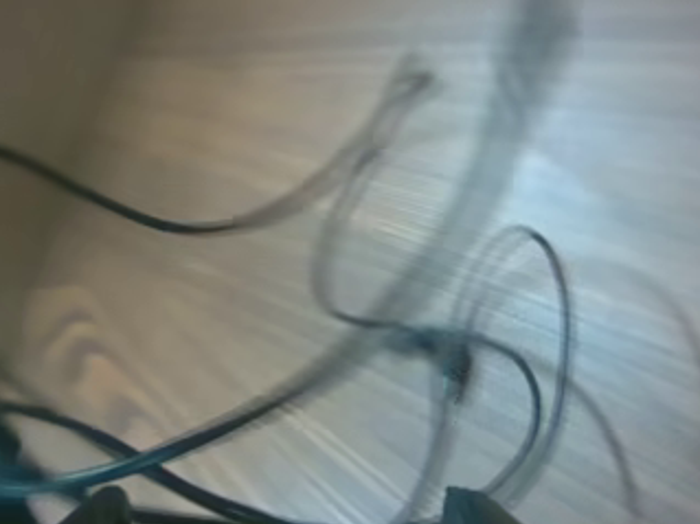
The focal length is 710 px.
| range to the surface at (624, 376) | 0.359m. |
| the surface at (624, 376) / the surface at (661, 121) distance | 0.132m. |
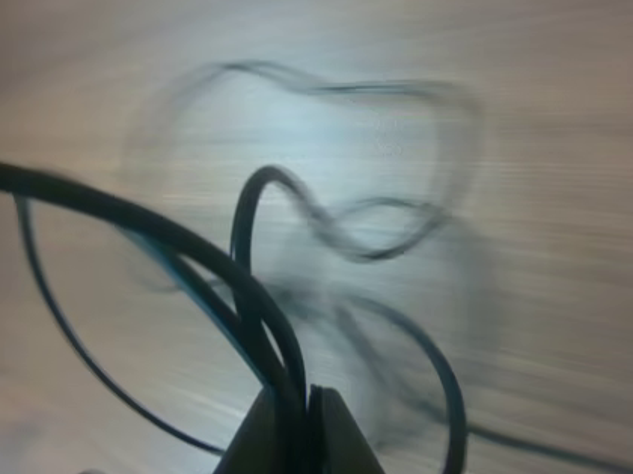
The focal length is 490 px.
| range to the surface at (134, 271) | 0.409m. |
| the surface at (169, 107) / the surface at (103, 243) distance | 0.140m. |
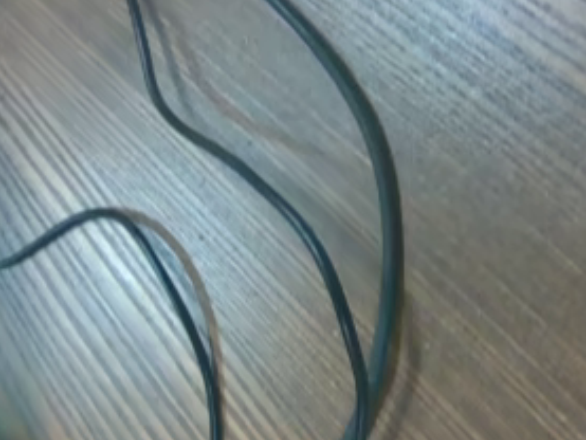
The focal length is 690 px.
| range to the surface at (108, 345) | 0.252m. |
| the surface at (269, 1) / the surface at (367, 373) distance | 0.111m. |
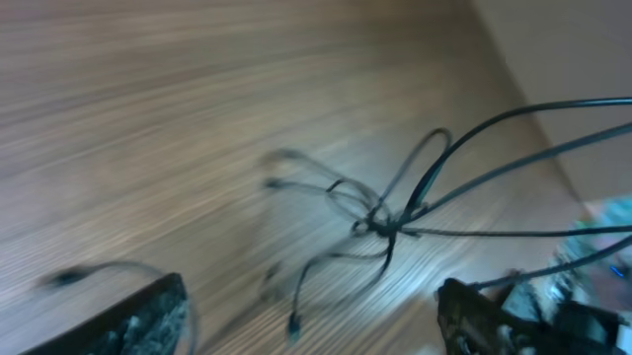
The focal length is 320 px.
| range to the surface at (174, 74) | 0.372m. |
| the surface at (481, 311) / the surface at (131, 335) distance | 0.078m. |
